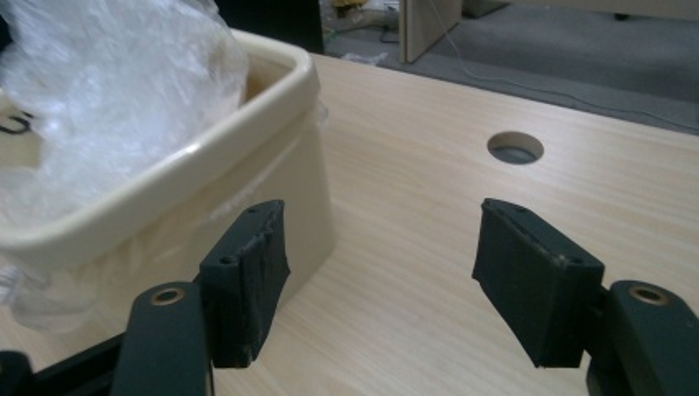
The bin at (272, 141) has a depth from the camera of 0.179 metres.
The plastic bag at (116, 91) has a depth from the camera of 0.181 metres.
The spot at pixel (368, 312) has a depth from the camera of 0.242 metres.
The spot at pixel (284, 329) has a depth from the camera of 0.242 metres.
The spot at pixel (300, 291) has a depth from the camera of 0.260 metres.
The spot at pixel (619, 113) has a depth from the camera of 1.314 metres.
